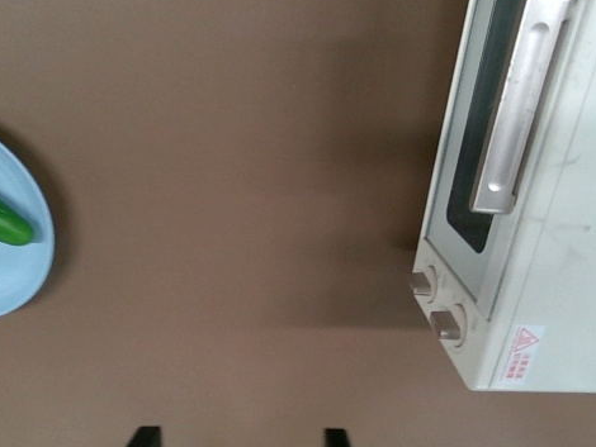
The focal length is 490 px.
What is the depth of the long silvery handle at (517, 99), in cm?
29.4
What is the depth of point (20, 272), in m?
0.51
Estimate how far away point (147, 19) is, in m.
0.43
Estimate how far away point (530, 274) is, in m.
0.33
